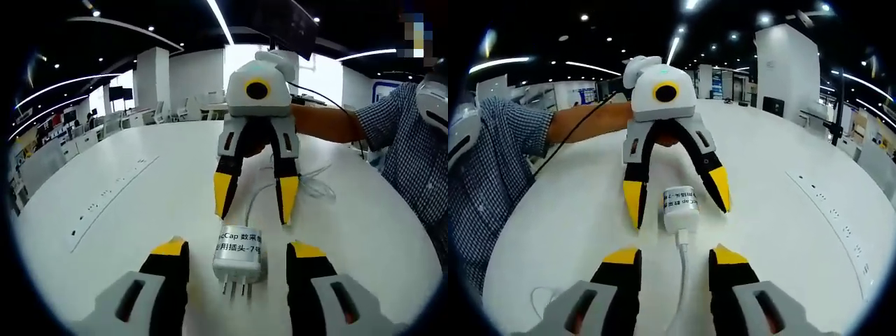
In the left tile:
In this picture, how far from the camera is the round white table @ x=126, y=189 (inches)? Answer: The camera is 8.8 inches from the round white table @ x=126, y=189.
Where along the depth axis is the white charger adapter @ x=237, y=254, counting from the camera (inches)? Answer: Its depth is about 3.8 inches.
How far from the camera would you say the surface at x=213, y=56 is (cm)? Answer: Looks like 362.1 centimetres.
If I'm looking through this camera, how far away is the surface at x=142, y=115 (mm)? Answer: Its depth is about 2574 millimetres.
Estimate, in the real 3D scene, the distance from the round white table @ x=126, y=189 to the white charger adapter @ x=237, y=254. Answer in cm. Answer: Estimated: 24.1 centimetres.
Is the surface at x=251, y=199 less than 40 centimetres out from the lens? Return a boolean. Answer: True
